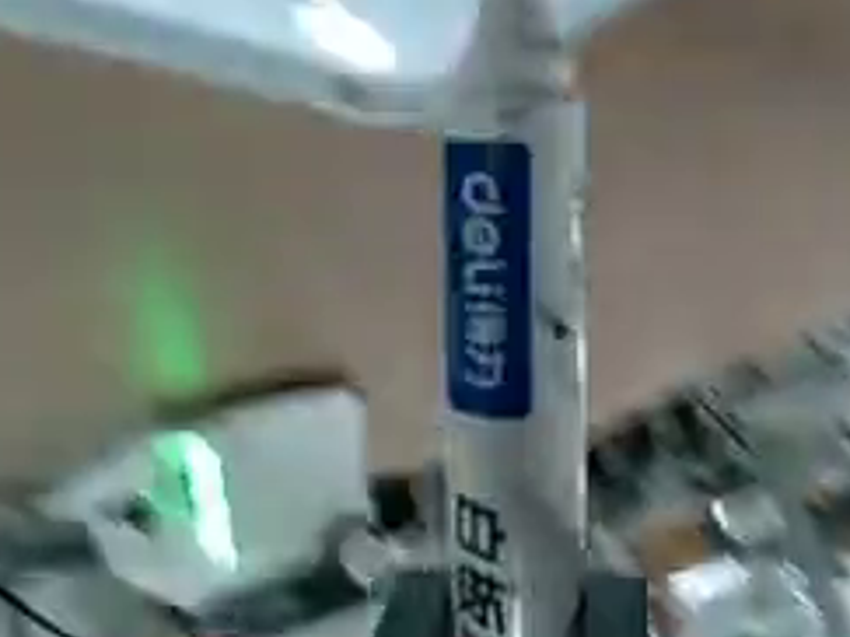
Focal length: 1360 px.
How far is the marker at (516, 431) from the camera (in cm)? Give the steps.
True size ≈ 1.3 cm
Opposite edges: (450, 431), (583, 433)
Apparent size = sqrt((583 - 450)^2 + (433 - 431)^2) = 133 px
Distance = focal length * true size / apparent size = 1360 * 1.3 / 133 = 13.3 cm
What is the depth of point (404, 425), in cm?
111.1
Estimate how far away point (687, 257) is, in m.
0.88
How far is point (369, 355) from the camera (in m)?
0.85
